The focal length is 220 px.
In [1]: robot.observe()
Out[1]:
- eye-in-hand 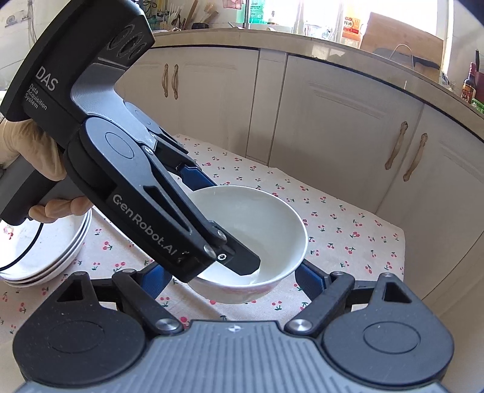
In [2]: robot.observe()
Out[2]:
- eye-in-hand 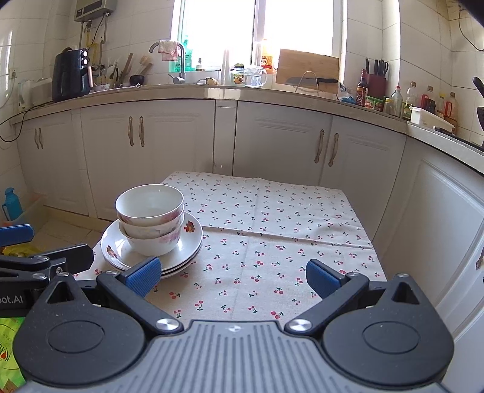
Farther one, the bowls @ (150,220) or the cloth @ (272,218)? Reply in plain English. The cloth is further.
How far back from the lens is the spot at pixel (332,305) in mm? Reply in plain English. The spot at pixel (332,305) sits about 64 millimetres away.
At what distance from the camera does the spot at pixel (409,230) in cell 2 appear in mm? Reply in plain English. Roughly 715 millimetres from the viewpoint.
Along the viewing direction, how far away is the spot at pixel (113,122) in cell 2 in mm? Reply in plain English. Depth: 922 millimetres.
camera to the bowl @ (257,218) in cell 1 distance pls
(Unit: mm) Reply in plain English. I'd estimate 182 millimetres.
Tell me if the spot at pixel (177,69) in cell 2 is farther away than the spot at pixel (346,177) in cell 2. yep
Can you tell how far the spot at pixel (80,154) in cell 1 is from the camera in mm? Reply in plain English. Close to 67 millimetres.
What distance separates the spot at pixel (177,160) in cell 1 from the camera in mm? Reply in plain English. About 183 millimetres.
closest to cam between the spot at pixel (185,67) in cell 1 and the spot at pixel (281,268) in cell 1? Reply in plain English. That's the spot at pixel (281,268) in cell 1.
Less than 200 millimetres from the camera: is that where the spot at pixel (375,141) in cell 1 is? nope
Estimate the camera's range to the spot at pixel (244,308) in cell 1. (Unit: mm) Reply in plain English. The camera is 219 millimetres from the spot at pixel (244,308) in cell 1.
